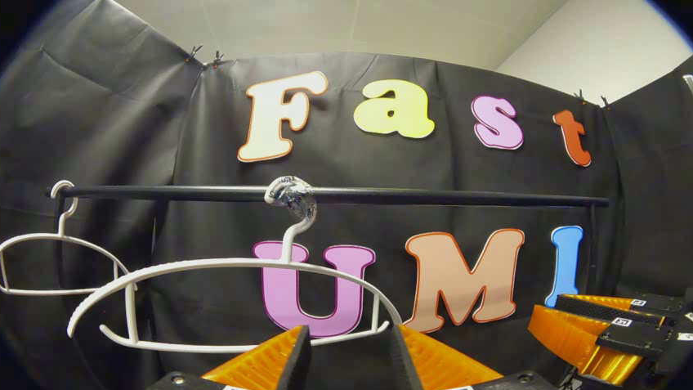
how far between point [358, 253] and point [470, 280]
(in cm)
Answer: 31 cm
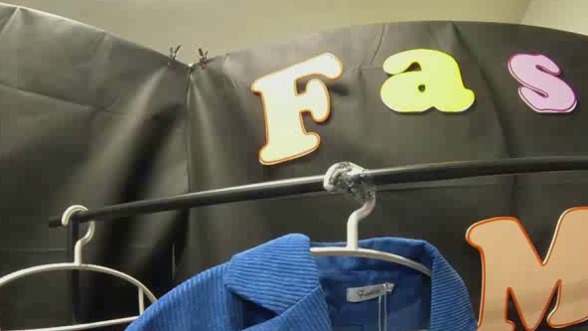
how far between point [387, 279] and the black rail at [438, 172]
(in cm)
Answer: 11 cm
